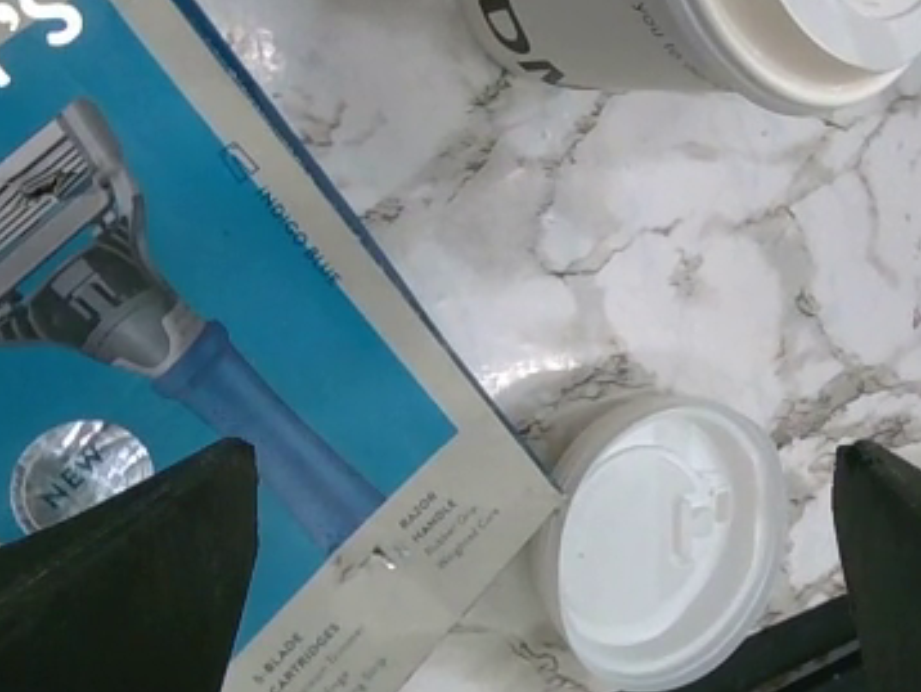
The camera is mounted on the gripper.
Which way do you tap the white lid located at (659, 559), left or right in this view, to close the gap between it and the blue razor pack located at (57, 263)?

left

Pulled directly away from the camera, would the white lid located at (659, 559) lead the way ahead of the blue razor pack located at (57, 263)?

yes

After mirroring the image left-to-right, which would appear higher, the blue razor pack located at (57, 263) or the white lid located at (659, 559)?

the blue razor pack

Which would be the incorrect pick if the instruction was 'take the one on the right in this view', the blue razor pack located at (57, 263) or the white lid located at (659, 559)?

the blue razor pack

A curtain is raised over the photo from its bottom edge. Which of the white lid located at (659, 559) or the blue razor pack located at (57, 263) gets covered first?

the white lid

